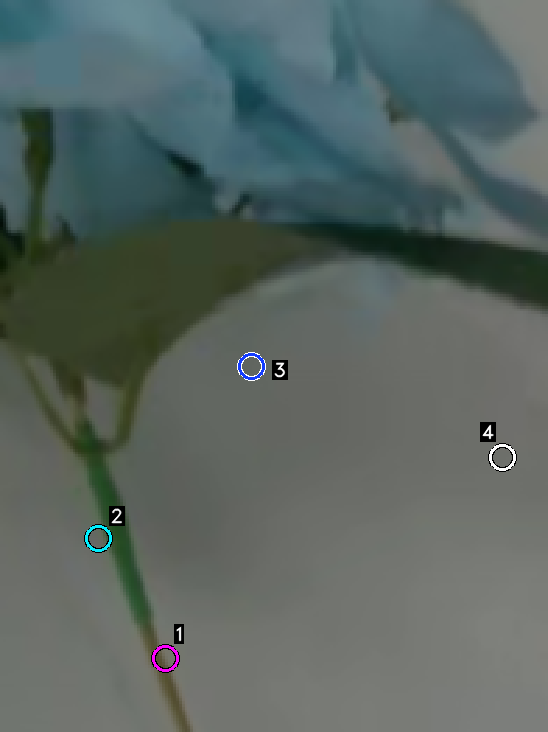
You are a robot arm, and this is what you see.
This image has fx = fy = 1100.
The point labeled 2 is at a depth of 0.266 meters.
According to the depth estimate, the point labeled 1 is 0.269 meters from the camera.
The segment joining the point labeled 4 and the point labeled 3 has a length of 0.059 meters.
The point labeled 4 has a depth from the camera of 0.240 meters.
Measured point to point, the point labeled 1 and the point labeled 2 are 0.033 meters apart.
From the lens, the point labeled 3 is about 0.248 meters away.
